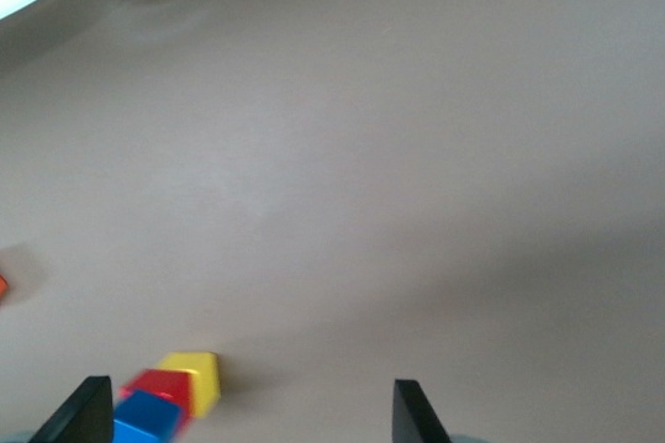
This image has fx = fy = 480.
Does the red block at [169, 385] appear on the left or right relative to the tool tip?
left

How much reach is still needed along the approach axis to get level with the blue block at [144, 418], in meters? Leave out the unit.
0.199

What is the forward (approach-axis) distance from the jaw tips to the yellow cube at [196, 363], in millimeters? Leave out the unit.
308

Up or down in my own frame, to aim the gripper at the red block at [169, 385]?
down

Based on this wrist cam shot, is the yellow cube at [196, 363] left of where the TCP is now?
Yes.

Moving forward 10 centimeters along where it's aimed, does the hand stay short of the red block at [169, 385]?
Yes.

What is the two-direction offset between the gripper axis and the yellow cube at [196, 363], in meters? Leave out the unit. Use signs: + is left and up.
(+0.080, -0.124)

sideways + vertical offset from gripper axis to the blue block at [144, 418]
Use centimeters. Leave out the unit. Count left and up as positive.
(+10.1, -12.3)

